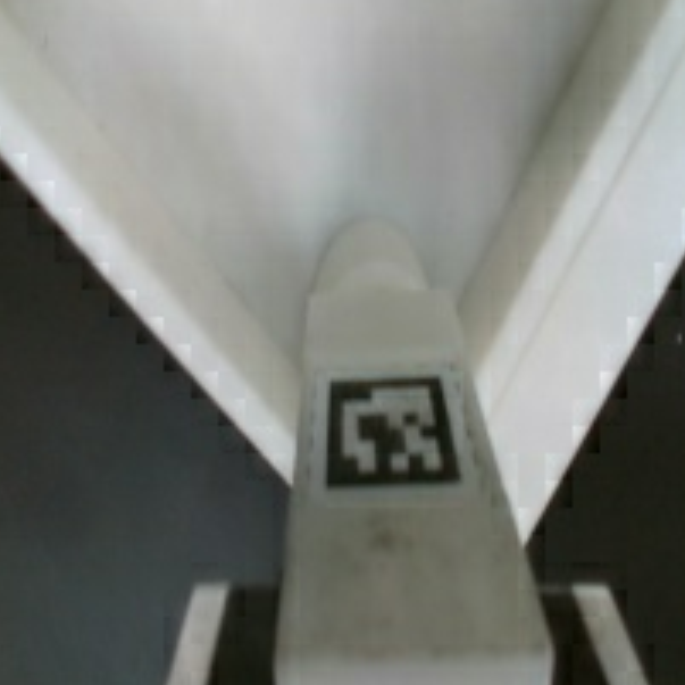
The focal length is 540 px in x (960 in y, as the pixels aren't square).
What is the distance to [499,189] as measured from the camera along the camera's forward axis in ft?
0.463

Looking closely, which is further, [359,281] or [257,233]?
[257,233]

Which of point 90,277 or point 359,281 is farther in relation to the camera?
point 90,277

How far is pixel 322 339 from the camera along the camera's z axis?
0.097 meters

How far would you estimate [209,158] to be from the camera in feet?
0.452

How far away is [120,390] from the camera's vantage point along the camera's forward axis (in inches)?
6.04

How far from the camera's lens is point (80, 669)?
171mm

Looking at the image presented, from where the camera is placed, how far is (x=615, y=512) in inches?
6.54

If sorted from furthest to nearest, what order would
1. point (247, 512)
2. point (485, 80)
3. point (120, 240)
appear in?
point (247, 512) > point (485, 80) > point (120, 240)

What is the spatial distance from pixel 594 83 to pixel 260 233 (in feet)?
0.277

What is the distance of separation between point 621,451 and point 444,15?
9.3 cm

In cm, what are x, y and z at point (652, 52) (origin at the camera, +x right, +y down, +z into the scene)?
(6.5, -3.4, 11.1)

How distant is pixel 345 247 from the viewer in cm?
13.6

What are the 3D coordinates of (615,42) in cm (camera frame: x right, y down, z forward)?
(6.3, -3.9, 12.3)

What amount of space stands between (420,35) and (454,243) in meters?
0.032

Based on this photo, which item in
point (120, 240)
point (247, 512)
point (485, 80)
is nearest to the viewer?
point (120, 240)

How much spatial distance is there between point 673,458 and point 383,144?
0.349ft

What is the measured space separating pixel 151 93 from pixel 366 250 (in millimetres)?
57

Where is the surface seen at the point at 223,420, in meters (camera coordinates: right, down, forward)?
(-0.034, 0.013, 0.156)

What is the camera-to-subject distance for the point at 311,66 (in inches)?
5.29

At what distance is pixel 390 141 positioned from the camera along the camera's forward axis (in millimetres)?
138

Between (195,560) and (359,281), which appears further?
(195,560)
